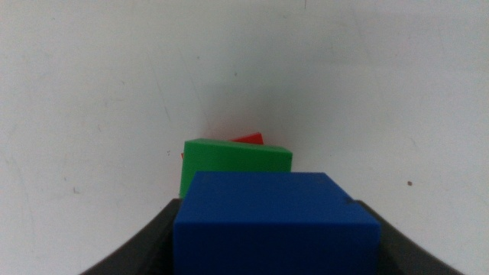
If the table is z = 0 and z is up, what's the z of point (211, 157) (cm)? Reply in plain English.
Relative to the table, the height of point (211, 157) is 7.6 centimetres.
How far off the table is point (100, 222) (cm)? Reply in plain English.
Relative to the table, the height of point (100, 222) is 0.0 centimetres.
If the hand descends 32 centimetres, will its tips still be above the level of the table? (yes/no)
No.
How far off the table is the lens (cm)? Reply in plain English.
The lens's height over the table is 26.4 centimetres.
